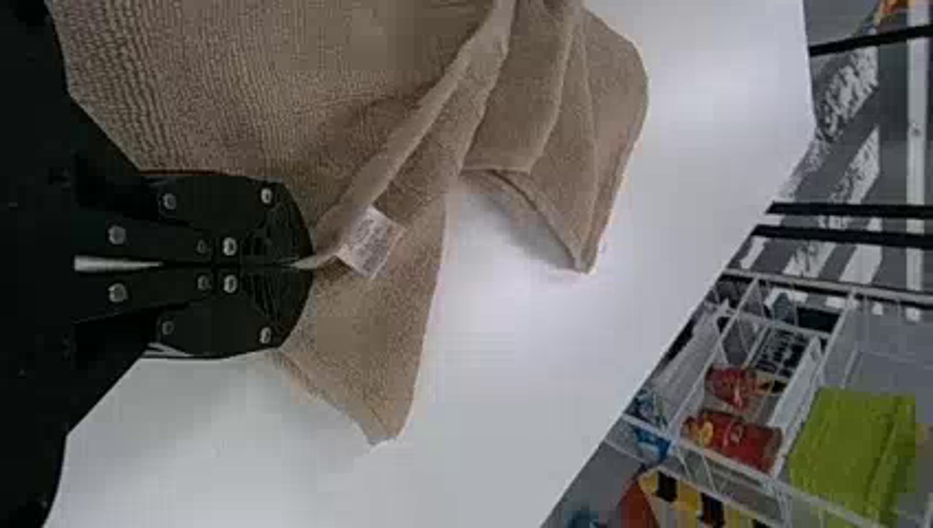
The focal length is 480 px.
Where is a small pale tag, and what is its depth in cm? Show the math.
Pixel: (375, 236)
Edges: (354, 267), (387, 217)
Apparent span = √((387 − 354)² + (267 − 217)²) = 60 px
Actual span ≈ 2.7 cm
Depth = focal length × actual span / apparent span = 480 × 2.7 / 60 = 21.6 cm
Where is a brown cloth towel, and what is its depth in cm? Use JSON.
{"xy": [357, 100], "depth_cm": 22.9}
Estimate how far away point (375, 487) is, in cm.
27.2
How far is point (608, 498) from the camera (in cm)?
190.0
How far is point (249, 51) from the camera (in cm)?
19.9
